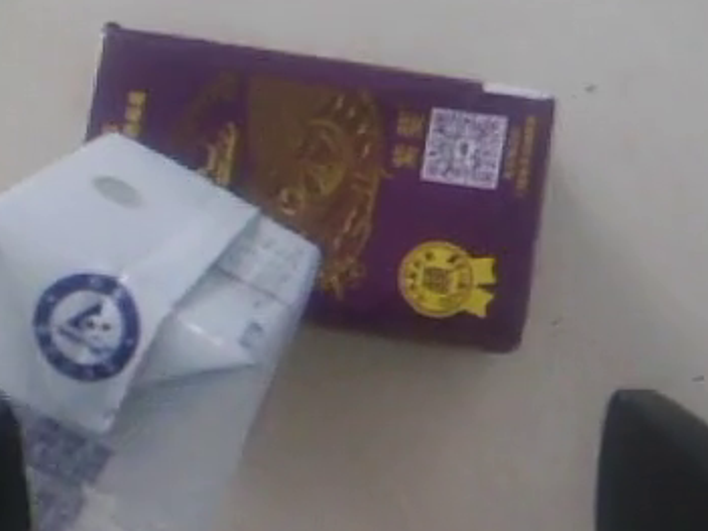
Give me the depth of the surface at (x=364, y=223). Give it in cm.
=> The depth is 18 centimeters.
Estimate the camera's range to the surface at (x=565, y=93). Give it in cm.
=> It's roughly 22 centimeters from the lens.
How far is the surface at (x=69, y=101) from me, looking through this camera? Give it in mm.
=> I'd say 217 millimeters.
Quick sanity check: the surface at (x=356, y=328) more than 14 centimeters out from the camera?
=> Yes
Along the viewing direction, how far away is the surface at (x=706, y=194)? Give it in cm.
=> The depth is 21 centimeters.
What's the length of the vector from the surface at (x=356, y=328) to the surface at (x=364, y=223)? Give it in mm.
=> Roughly 19 millimeters.
